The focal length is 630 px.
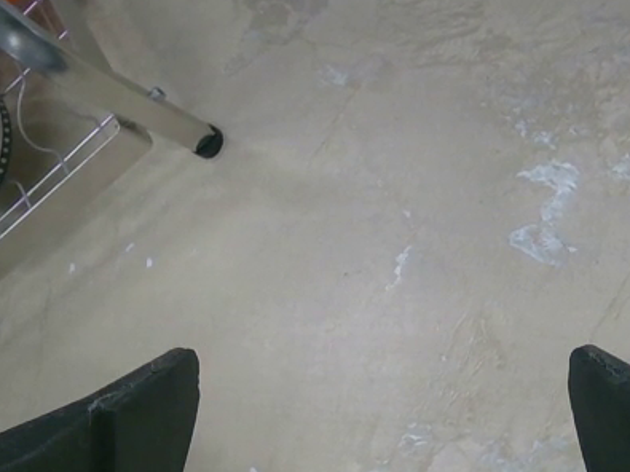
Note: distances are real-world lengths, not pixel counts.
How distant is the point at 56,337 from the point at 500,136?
35.0 centimetres

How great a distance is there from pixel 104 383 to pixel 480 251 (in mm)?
283

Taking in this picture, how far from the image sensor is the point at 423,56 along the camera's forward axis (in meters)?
0.40

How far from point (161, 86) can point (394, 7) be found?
181 mm

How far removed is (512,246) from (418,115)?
0.334ft

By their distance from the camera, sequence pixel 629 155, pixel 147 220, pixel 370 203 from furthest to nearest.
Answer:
pixel 147 220 → pixel 370 203 → pixel 629 155

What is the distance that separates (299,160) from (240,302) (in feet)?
0.33

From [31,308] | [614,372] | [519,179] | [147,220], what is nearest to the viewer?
[614,372]

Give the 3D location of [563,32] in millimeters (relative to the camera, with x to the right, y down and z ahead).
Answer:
(144, -118, 359)

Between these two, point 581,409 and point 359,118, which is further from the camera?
point 359,118

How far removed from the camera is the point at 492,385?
33.8 centimetres

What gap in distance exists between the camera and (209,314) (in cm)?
42.9

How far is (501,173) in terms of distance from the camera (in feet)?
1.18

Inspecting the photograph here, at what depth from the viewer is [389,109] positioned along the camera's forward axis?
0.40m

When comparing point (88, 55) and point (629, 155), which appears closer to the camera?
point (629, 155)

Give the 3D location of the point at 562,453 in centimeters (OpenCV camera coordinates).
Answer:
(13.2, 11.7, 31.5)

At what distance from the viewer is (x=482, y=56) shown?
1.242 ft

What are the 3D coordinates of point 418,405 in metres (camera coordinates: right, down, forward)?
(0.060, 0.099, 0.355)

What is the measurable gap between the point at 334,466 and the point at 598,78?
274mm

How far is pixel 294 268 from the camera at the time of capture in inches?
16.05

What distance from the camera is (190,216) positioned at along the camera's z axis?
1.479 ft

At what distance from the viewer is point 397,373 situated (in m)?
0.36

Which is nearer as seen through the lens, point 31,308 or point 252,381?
point 252,381
